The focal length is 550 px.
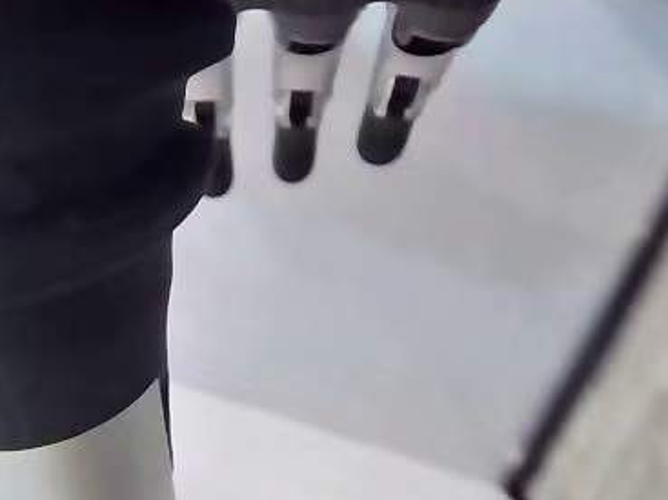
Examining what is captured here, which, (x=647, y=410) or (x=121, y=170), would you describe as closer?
(x=121, y=170)

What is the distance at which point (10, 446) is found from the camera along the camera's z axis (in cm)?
7.5

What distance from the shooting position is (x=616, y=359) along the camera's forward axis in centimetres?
107.2

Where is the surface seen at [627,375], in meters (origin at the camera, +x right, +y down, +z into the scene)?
(0.492, 0.213, 1.040)

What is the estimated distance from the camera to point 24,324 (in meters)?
0.063

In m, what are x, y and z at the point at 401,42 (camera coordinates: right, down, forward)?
(0.013, -0.040, 0.110)

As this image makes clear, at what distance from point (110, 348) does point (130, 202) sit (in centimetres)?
2.5

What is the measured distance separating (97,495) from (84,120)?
0.067 m

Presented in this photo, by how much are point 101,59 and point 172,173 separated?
0.016 meters

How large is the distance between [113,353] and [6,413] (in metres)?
0.017

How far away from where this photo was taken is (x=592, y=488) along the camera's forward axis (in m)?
1.052

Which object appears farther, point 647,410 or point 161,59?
point 647,410

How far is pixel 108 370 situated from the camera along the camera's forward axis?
2.93 inches

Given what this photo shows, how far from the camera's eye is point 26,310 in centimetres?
6.2

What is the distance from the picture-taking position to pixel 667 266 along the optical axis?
1.018 m

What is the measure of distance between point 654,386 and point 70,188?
1.091 metres

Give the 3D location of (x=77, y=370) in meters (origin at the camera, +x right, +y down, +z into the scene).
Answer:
(-0.035, 0.016, 0.071)

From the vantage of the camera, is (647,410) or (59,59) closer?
(59,59)

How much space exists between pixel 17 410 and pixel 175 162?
43 mm

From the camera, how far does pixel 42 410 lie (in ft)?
0.238

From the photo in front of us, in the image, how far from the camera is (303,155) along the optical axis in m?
0.172
